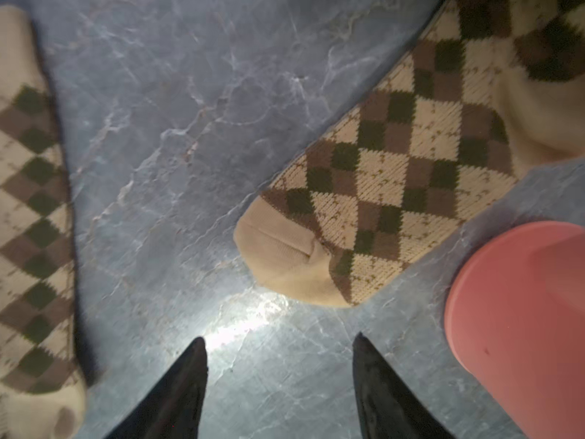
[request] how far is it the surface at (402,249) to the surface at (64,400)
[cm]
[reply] 18.7 cm
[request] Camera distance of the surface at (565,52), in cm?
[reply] 10.5 cm
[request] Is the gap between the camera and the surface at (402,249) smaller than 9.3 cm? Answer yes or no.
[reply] no
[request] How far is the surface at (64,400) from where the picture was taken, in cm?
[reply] 12.3 cm
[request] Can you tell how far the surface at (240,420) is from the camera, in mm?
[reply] 154 mm
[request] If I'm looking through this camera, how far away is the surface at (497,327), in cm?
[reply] 11.7 cm
